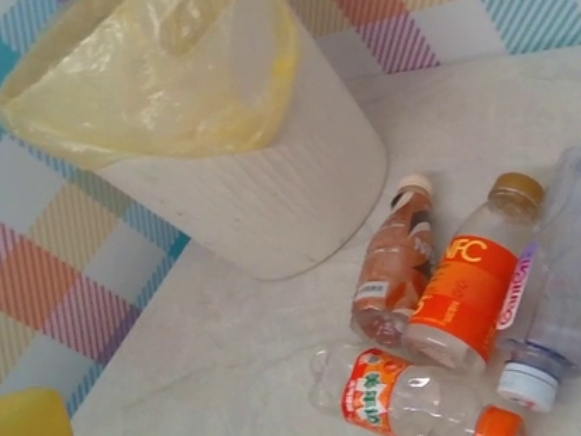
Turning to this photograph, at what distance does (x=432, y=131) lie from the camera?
576 mm

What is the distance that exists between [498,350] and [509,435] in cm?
7.0

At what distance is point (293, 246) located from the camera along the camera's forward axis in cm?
54.0

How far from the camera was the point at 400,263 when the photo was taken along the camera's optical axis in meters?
0.417

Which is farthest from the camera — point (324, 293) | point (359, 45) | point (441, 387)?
point (359, 45)

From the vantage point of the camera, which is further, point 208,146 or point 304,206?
point 304,206

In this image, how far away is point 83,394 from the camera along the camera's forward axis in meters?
0.761

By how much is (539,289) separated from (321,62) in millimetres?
291

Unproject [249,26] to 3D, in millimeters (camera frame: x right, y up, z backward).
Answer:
(-31, 146, -419)

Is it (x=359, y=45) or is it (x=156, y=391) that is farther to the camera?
(x=359, y=45)

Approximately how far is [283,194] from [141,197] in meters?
0.127

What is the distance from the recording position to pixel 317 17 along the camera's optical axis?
68.5 cm

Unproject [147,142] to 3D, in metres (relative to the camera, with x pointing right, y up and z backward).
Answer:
(-0.109, 0.058, -0.430)

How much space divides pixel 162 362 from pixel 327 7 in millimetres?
458

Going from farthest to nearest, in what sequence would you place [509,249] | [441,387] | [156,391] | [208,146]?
[156,391]
[208,146]
[509,249]
[441,387]

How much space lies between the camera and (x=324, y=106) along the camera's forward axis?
500 mm

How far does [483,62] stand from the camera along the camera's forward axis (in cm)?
58.9

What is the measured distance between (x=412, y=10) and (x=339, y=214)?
0.246 m

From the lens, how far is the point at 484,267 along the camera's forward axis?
0.363 m

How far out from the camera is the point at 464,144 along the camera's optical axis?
0.530 m

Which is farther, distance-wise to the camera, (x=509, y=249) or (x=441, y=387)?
(x=509, y=249)

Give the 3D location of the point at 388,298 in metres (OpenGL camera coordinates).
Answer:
(0.071, -0.058, -0.396)

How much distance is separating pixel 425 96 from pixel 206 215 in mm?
292
